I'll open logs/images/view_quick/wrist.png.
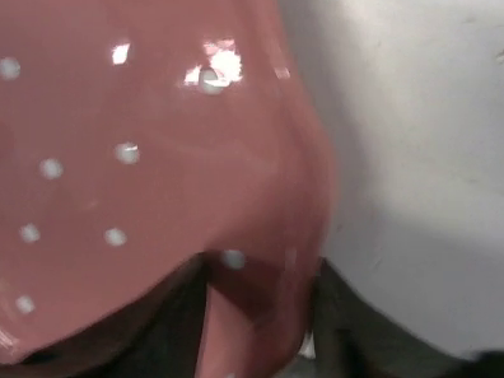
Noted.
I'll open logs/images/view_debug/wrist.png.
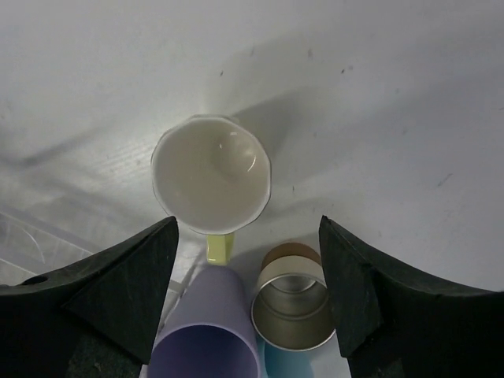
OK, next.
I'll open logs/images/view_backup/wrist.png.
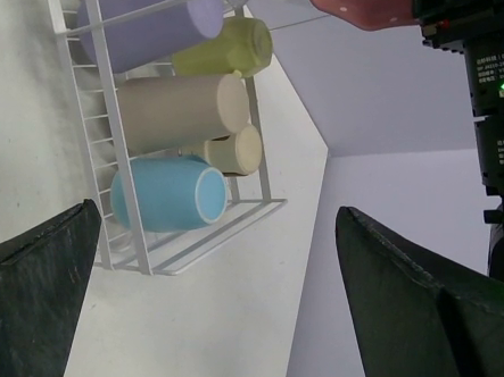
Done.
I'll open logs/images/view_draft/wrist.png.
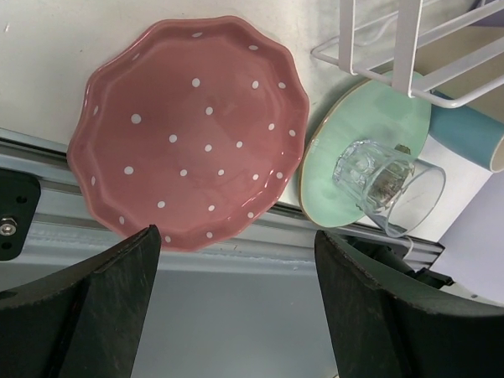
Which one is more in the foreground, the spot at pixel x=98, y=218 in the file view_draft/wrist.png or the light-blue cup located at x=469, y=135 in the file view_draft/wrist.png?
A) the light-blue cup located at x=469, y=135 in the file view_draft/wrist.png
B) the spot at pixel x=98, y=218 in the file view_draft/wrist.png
B
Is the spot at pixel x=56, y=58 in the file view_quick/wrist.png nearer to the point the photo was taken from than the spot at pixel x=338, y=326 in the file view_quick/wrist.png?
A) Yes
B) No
B
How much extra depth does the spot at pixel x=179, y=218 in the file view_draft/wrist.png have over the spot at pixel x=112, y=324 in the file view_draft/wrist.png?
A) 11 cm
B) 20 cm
B
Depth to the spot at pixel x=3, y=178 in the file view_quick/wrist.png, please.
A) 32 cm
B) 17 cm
B
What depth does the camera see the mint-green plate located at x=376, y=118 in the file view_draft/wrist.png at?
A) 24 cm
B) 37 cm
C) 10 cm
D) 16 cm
B
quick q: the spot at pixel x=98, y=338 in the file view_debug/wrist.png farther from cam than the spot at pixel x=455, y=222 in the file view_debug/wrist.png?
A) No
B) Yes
A
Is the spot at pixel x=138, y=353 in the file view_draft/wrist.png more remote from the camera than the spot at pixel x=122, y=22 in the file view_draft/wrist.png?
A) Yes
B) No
A
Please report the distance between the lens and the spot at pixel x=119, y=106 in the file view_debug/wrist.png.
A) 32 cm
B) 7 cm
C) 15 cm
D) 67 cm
A
